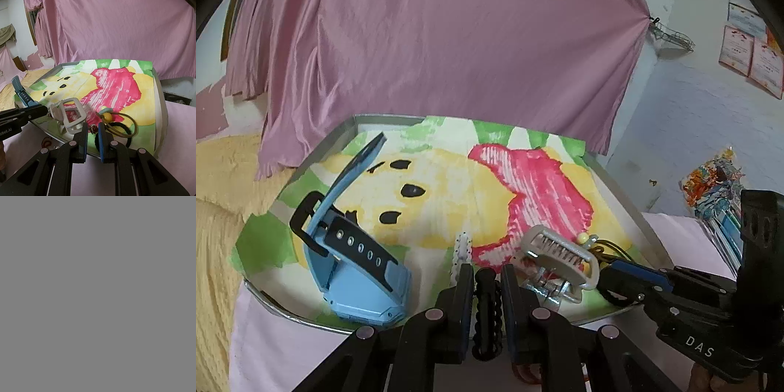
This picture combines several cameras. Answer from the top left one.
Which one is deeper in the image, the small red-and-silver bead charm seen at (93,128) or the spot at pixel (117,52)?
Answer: the spot at pixel (117,52)
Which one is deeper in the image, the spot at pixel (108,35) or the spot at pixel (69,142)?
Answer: the spot at pixel (108,35)
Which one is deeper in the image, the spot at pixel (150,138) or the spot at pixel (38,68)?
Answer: the spot at pixel (38,68)
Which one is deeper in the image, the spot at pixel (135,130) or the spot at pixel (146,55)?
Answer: the spot at pixel (146,55)
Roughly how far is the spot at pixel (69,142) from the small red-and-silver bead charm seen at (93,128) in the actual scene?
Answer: 5.4 cm
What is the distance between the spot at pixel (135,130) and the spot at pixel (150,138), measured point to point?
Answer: 2.6 cm
